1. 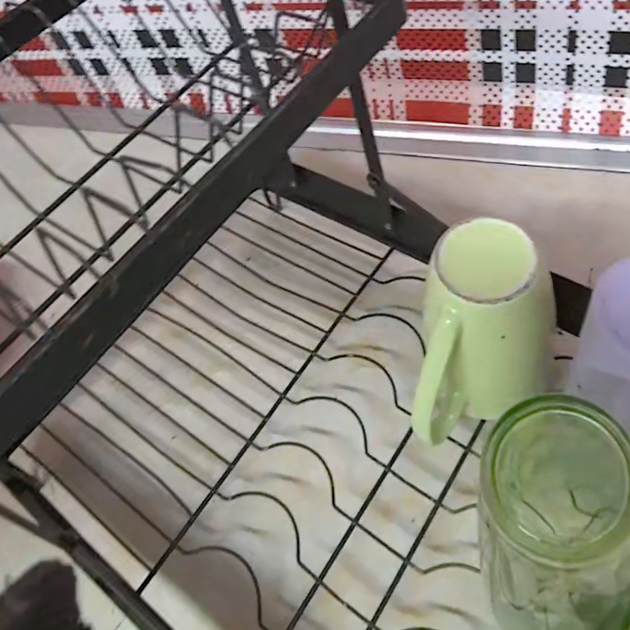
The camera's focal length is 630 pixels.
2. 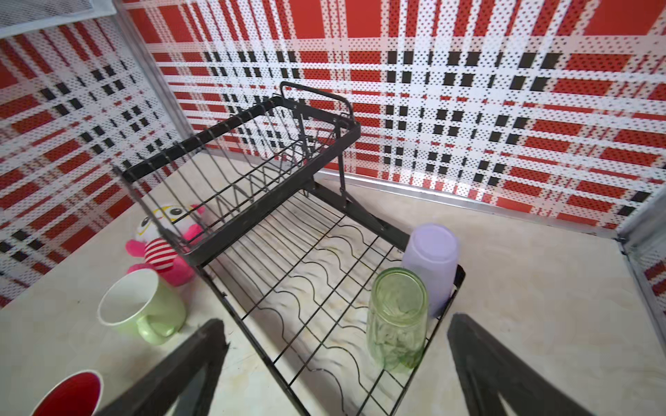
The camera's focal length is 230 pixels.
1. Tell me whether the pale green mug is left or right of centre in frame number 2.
Left
